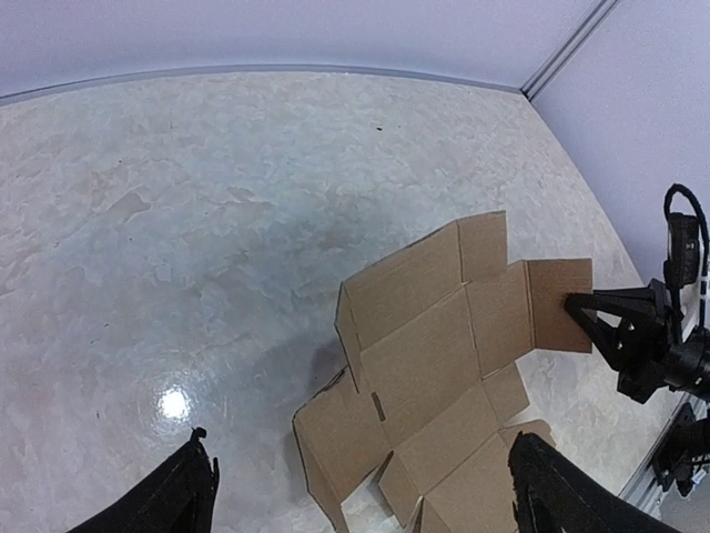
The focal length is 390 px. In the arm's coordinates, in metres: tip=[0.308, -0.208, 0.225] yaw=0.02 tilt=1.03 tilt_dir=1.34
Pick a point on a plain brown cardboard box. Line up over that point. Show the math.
Plain brown cardboard box: at (437, 321)
Where the gripper would land: (255, 465)
Gap right in the image ≈ 0.118 m
Gap up in the image ≈ 0.105 m
Image right, in the arm's axes = (cos(yaw), sin(yaw)) = (cos(0.02), sin(0.02)) = (1.000, 0.020)
Image up, in the arm's axes = (-sin(yaw), cos(yaw)) = (-0.020, 1.000)
Move = gap right * image right + gap up * image up = 0.118 * (1.000, 0.020) + 0.105 * (-0.020, 1.000) = (0.116, 0.107) m
Target = tip + move = (0.308, -0.208) + (0.116, 0.107) = (0.424, -0.101) m
Distance to move = sqrt(0.116^2 + 0.107^2) = 0.158 m
Lined up before moving (within 0.02 m)? 0.158 >= 0.02, so no
